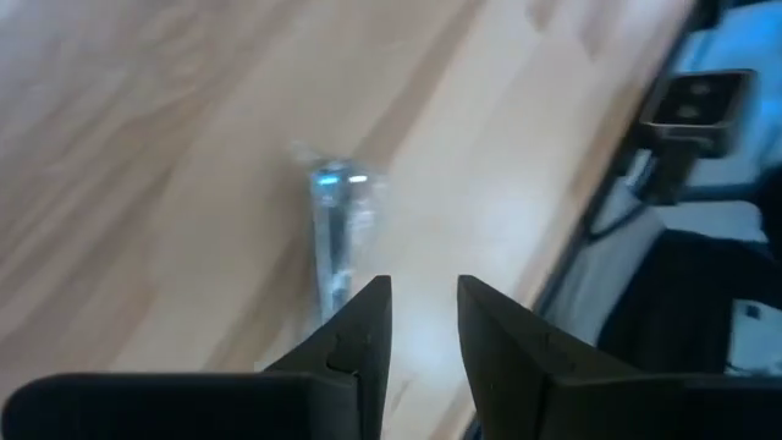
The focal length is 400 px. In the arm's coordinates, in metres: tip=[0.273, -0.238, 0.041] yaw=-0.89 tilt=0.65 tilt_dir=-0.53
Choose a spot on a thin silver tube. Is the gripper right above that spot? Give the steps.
Thin silver tube: at (331, 238)
Spot straight below the gripper: (343, 260)
Gap right in the image ≈ -0.005 m
Gap up in the image ≈ 0.008 m
Image right, in the arm's axes = (cos(yaw), sin(yaw)) = (cos(-0.89), sin(-0.89)) = (0.629, -0.777)
Image up, in the arm's axes = (-sin(yaw), cos(yaw)) = (0.777, 0.629)
Move = gap right × image right + gap up × image up = -0.005 × (0.629, -0.777) + 0.008 × (0.777, 0.629) = (0.003, 0.009) m
Target = tip + move = (0.273, -0.238) + (0.003, 0.009) = (0.276, -0.229) m
Distance to move = √(0.003² + 0.009²) = 0.009 m
Lined up (within 0.02 m)? 0.009 < 0.02, so yes
